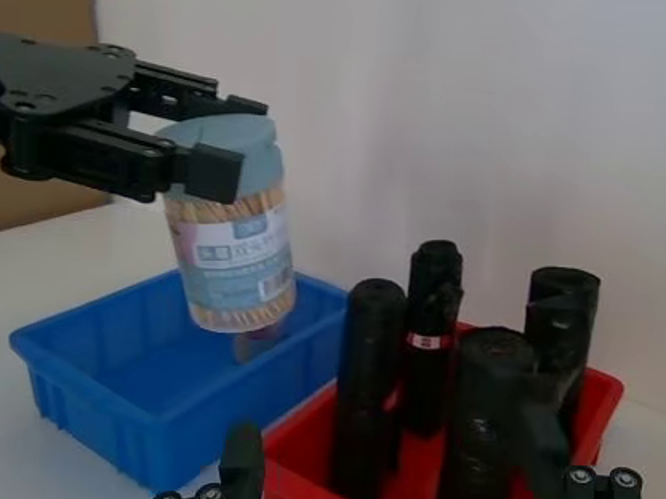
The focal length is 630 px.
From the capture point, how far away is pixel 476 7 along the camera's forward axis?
1.772ft

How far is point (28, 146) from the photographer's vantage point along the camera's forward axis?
21.0 cm

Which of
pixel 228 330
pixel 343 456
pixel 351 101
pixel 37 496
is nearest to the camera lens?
pixel 228 330

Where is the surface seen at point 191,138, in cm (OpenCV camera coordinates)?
(-5.4, -4.3, 24.7)

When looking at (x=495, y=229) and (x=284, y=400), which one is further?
(x=495, y=229)

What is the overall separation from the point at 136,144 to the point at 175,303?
405 mm

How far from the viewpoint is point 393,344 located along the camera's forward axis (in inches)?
14.96

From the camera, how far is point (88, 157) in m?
0.21

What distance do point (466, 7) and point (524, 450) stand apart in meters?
0.48

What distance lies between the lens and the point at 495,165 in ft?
1.90

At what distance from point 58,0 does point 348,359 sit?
68.5 cm

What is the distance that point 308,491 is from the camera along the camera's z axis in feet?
1.18

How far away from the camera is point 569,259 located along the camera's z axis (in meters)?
0.56

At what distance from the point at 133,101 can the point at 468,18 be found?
36.9 cm

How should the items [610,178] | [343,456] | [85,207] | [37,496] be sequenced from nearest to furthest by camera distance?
[343,456] < [37,496] < [610,178] < [85,207]

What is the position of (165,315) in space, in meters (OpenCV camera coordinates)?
(-0.154, 0.062, 0.599)

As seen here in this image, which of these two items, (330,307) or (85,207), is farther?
(85,207)

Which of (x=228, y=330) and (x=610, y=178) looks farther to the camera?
(x=610, y=178)

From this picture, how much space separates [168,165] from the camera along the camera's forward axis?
0.721 feet

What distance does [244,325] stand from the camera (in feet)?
0.86

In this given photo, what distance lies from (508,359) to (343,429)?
13.1 cm

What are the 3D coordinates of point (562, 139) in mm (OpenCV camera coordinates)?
(199, -95, 531)

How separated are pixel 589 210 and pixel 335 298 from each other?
0.791ft
